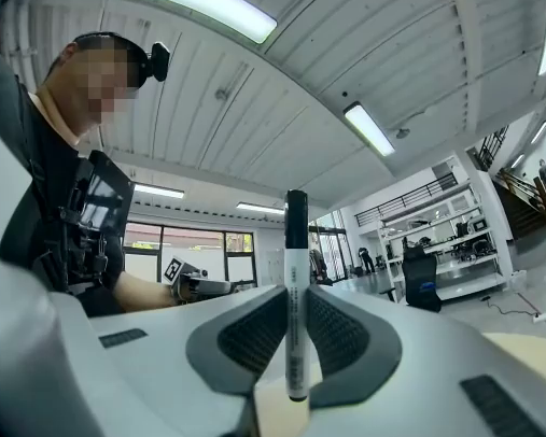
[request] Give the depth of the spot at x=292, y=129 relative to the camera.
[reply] roughly 1.89 meters
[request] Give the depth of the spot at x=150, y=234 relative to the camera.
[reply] roughly 3.65 meters
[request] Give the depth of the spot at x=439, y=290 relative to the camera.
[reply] roughly 1.98 meters
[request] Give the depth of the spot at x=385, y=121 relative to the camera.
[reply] roughly 1.70 meters
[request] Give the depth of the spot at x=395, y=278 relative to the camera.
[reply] roughly 2.38 meters
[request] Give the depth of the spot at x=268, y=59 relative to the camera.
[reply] roughly 1.00 meters
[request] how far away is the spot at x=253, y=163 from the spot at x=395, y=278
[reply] roughly 3.19 meters
